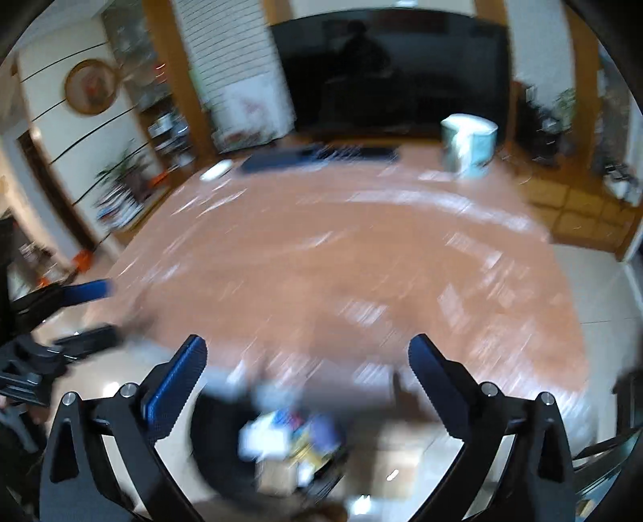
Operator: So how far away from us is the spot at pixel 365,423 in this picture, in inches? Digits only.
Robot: 5.8
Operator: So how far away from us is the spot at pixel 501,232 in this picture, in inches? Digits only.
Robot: 9.0
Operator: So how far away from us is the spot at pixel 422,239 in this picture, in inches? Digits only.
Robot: 9.8
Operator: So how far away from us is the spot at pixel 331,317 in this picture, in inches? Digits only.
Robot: 8.3
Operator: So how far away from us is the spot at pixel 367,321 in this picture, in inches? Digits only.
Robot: 7.9
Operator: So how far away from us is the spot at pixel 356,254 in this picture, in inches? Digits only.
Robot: 10.0
